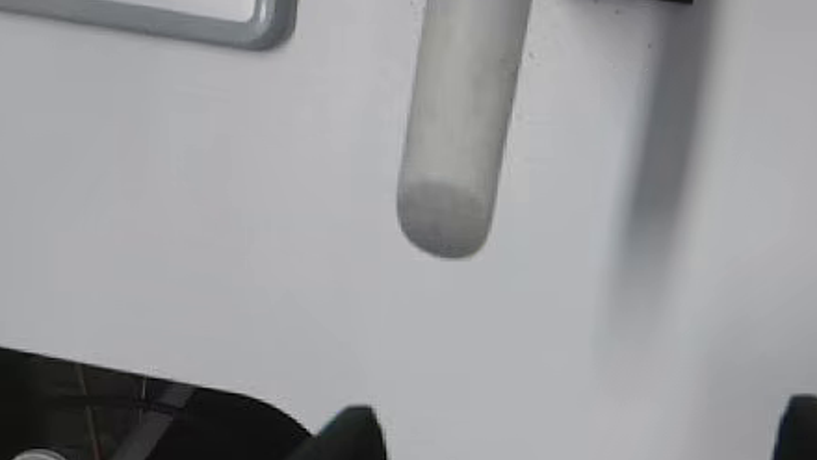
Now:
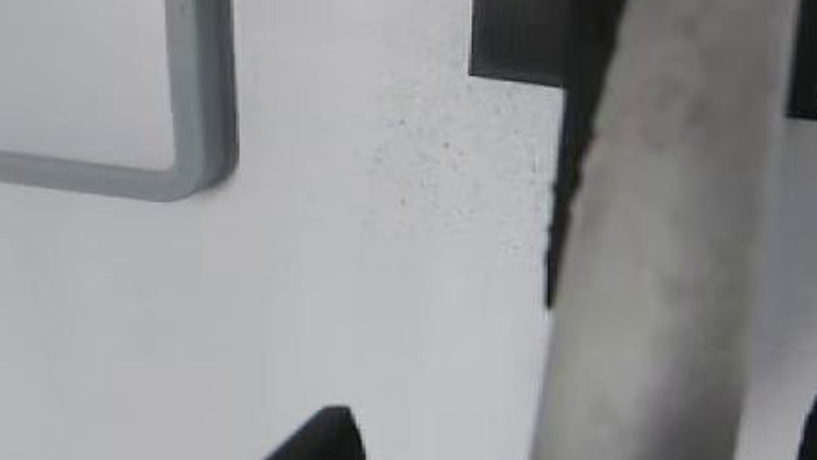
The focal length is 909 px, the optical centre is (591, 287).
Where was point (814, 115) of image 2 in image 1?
[690, 1]
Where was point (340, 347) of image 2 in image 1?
[346, 174]
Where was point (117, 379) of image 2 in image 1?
[174, 196]
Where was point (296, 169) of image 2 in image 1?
[333, 31]
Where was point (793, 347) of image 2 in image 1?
[683, 182]
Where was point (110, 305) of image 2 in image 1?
[182, 133]
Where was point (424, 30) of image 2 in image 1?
out of view
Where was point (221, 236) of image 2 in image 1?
[273, 80]
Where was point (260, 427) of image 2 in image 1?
[276, 242]
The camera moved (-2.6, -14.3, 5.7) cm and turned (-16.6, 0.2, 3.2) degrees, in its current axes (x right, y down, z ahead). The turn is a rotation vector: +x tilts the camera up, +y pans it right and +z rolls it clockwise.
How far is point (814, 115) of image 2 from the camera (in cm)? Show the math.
Match in image 1: (690, 1)
Lens distortion: small
Corrected for the turn = (690, 1) rotated by (16.6, -0.2, -3.2) degrees = (675, -334)
Shift in y = -334 - 115 = -449 px
Pixels from centre = -334 - 287 = -621 px
Depth = (focal length · move down - pixels from centre · move ahead) / shift = (909 · (-14.3) - (-621) · 5.7) / (-449) = (-12998.7 - (-3539.7)) / (-449) = -9459 / (-449) = 21.1 cm
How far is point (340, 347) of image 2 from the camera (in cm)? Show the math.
Match in image 1: (346, 174)
Lens distortion: small
Corrected for the turn = (346, 174) rotated by (16.6, -0.2, -3.2) degrees = (308, -96)
Shift in y = -96 - 347 = -443 px
Pixels from centre = -96 - 287 = -383 px
Depth = (focal length · move down - pixels from centre · move ahead) / shift = (909 · (-14.3) - (-383) · 5.7) / (-443) = (-12998.7 - (-2183.1)) / (-443) = -10815.6 / (-443) = 24.4 cm
